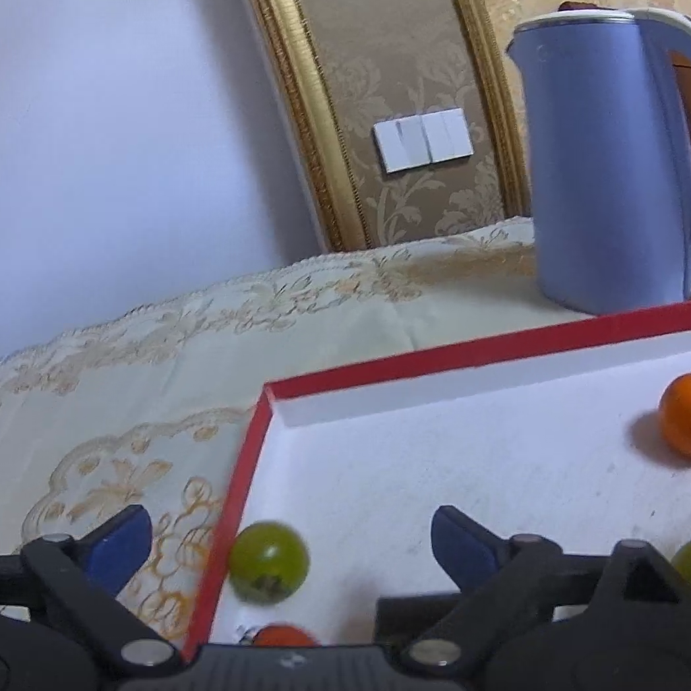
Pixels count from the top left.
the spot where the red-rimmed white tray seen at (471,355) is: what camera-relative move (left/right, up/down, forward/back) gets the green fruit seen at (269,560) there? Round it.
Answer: 11 cm to the right, 9 cm up and 8 cm forward
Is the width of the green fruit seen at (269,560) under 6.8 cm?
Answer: yes
